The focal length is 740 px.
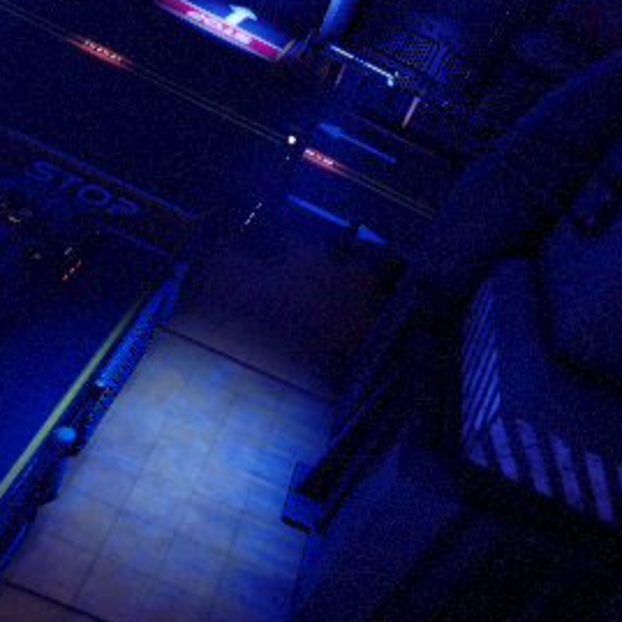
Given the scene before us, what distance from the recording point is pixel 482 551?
755 centimetres

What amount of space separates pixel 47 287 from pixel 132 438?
2661 mm

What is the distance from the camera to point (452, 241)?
1003cm

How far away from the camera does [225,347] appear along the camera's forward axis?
12045 mm

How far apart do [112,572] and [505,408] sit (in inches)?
184

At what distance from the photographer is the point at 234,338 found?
1234 cm

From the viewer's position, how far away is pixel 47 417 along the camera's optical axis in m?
9.74

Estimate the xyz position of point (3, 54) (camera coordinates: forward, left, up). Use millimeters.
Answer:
(17480, 7115, 5909)

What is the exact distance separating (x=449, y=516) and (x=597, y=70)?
5884 millimetres

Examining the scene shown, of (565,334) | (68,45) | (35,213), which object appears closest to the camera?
(565,334)

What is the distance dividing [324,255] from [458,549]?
9109 millimetres

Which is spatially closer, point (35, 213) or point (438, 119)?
point (35, 213)

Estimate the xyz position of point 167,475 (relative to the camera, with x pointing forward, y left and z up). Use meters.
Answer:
(9.53, 1.85, -2.14)

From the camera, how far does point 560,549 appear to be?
24.1 feet

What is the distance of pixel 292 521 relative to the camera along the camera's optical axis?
31.7 feet

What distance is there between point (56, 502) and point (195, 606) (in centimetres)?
202

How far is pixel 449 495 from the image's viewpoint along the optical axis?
7.12m

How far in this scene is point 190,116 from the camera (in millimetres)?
19073

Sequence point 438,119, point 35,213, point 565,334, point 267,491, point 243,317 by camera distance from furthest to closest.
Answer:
point 438,119
point 243,317
point 35,213
point 267,491
point 565,334

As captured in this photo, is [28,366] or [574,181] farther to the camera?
[28,366]

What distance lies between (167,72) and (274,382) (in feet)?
40.1

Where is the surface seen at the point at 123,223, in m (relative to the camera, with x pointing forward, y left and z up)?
(14.05, 3.52, 1.63)

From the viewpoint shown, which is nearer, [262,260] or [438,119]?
[262,260]
